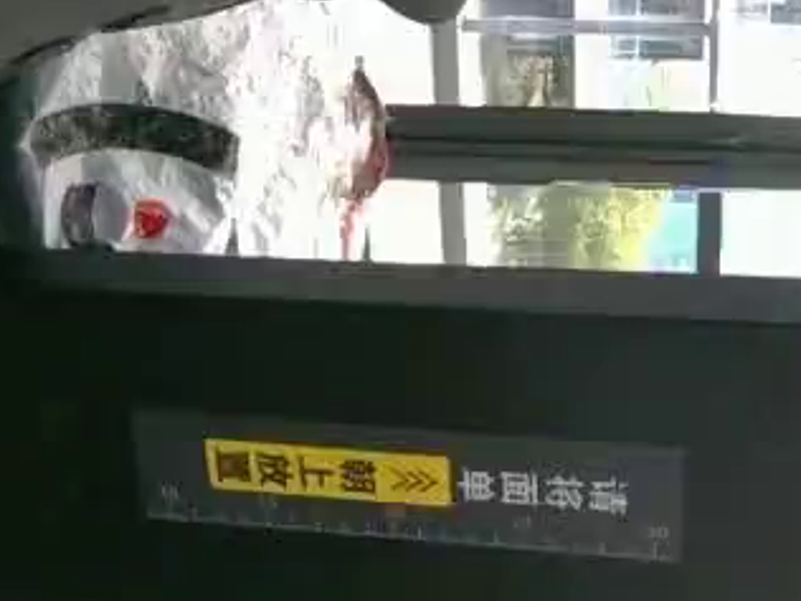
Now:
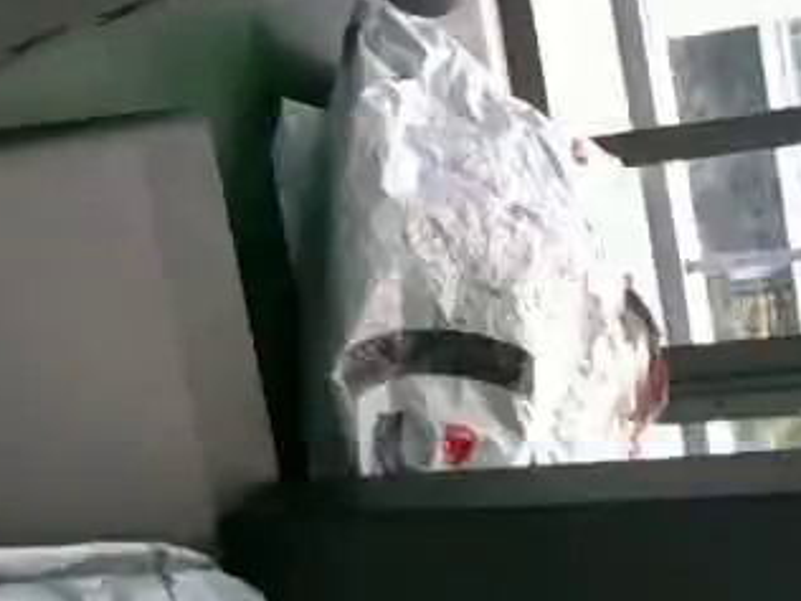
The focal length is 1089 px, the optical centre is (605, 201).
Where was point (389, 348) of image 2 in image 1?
[84, 121]
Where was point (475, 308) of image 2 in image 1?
[181, 86]
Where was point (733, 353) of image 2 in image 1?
[494, 120]
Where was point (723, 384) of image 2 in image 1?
[482, 147]
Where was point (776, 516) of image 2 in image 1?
[421, 326]
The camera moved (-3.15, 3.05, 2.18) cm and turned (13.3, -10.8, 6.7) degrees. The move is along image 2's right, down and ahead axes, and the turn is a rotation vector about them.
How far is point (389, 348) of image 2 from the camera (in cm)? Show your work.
In image 1: (84, 121)
Lens distortion: small
With the camera's turn undone = (84, 121) rotated by (-13.3, 10.8, -6.7) degrees = (321, 419)
Parallax in y = 419 - 348 = 71 px
Pixels from centre = 419 - 201 = 218 px
Depth = (focal length * move down - pixels from centre * move ahead) / parallax = (1089 * 3.05 - 218 * 2.18) / 71 = (3321.45 - 475.24) / 71 = 2846.21 / 71 = 40.1 cm
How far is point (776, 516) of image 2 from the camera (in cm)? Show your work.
In image 1: (421, 326)
Lens distortion: small
With the camera's turn undone = (421, 326) rotated by (-13.3, 10.8, -6.7) degrees = (656, 601)
Parallax in x = 656 - 776 = -120 px
Pixels from centre = 656 - 605 = 51 px
Depth = (focal length * move right - pixels from centre * move ahead) / parallax = (1089 * (-3.15) - 51 * 2.18) / (-120) = (-3430.35 - 111.18) / (-120) = -3541.53 / (-120) = 29.5 cm
